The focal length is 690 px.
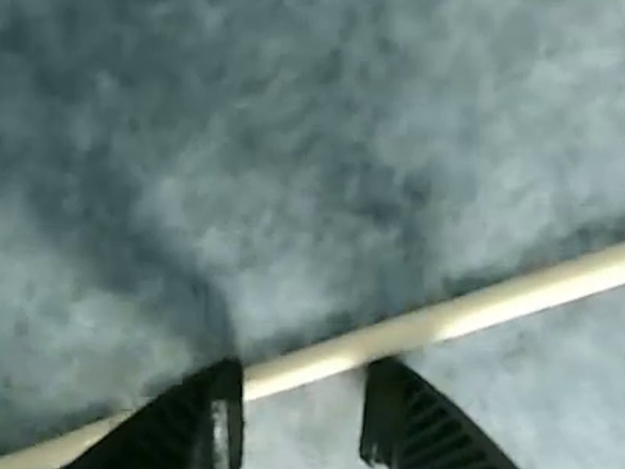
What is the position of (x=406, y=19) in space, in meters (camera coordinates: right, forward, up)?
(0.012, 0.087, 0.027)

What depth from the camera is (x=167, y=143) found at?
0.101 m

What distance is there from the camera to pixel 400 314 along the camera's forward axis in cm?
11.6

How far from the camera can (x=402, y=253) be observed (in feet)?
0.358

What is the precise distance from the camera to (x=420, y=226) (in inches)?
4.17

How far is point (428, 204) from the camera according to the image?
0.103 meters

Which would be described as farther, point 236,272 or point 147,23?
point 236,272

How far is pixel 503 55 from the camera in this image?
0.089 m

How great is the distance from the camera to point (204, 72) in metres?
0.093

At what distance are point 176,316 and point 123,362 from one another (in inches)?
0.63

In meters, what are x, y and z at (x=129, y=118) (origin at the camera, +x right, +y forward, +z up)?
(-0.026, 0.099, 0.017)

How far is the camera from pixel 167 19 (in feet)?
0.292

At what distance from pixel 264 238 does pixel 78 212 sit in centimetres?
3.0

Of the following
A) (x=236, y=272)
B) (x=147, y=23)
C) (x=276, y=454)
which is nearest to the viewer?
(x=147, y=23)

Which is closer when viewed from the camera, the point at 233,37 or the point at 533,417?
the point at 233,37

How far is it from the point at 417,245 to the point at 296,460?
57mm

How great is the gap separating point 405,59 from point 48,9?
47 millimetres

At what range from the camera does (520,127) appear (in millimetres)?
95

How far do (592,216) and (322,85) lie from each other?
0.045 meters

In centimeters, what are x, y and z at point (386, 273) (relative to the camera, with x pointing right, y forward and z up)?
(1.2, 11.2, -0.6)

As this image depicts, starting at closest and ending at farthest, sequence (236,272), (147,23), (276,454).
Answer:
(147,23)
(236,272)
(276,454)

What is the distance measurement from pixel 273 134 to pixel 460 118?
0.026 meters
